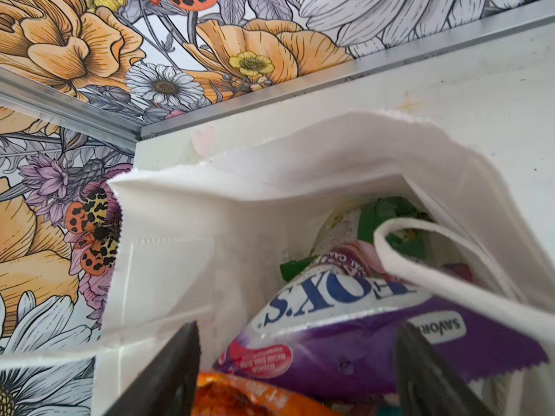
The along-axis distance from the fingertips to the orange snack packet @ (229, 396) works out to 0.6 centimeters.
The along-axis distance from the fingertips to the purple packet @ (314, 345) works out to 1.6 centimeters.
Measured left/right from the fingertips, the orange snack packet @ (229, 396) sits 2.5 centimeters to the left.
The sideways correction needed to align the end effector with the purple packet @ (314, 345) is 0.9 centimeters to the right.
For the fingers to point right at the orange snack packet @ (229, 396), the wrist-cam view says move down.
